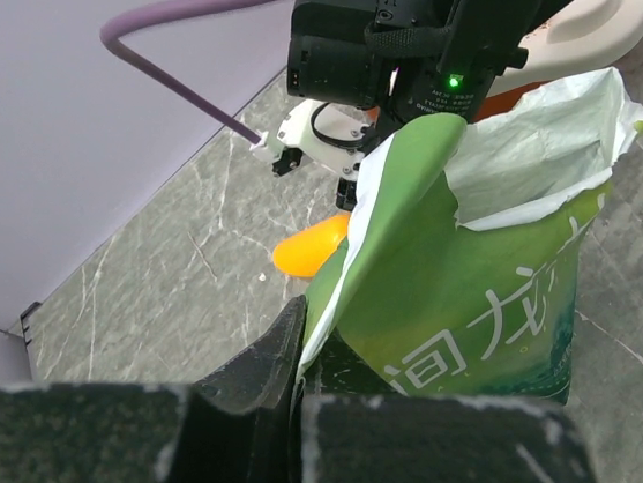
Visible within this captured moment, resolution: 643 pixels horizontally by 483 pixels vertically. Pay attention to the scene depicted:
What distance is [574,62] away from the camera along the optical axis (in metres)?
0.328

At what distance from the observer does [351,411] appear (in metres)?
0.033

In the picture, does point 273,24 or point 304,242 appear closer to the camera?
point 304,242

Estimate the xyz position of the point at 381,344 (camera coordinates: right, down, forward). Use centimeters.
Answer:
(2.1, 3.6, 15.5)

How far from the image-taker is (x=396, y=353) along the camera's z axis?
6.28 inches

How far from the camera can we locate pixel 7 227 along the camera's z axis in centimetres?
62.3

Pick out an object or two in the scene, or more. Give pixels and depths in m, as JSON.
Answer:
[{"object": "scoop", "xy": [308, 249], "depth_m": 0.463}]

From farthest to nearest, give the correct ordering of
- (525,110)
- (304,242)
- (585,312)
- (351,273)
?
1. (304,242)
2. (585,312)
3. (525,110)
4. (351,273)

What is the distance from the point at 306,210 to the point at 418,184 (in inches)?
16.37

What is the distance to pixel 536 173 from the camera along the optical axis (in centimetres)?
19.1

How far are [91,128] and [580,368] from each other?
2.058ft

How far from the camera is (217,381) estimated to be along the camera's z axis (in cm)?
8.1

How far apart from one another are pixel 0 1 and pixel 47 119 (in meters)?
0.133

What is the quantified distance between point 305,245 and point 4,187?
425 mm

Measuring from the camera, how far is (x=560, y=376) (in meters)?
0.227

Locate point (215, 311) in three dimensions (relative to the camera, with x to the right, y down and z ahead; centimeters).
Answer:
(-12.1, 8.0, 51.5)

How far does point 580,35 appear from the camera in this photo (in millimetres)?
329

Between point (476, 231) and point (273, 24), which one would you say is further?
point (273, 24)
